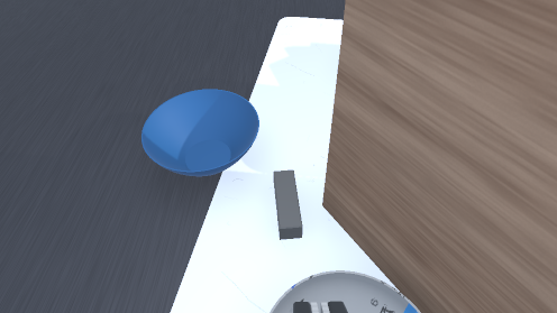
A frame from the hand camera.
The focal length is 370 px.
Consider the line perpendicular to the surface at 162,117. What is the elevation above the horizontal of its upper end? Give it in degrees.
about 28 degrees

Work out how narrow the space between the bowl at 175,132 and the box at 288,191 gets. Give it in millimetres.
about 26 mm

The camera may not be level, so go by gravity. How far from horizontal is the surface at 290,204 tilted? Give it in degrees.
about 0 degrees

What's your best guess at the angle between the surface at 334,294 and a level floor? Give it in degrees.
about 41 degrees

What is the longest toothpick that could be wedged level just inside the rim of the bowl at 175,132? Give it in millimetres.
about 93 mm

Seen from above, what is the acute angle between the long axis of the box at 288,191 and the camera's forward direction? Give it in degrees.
about 4 degrees

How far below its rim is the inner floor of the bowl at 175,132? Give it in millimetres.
about 38 mm

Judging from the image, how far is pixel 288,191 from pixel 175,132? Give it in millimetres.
about 117 mm

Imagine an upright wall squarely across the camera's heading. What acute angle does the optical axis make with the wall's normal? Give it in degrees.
about 49 degrees

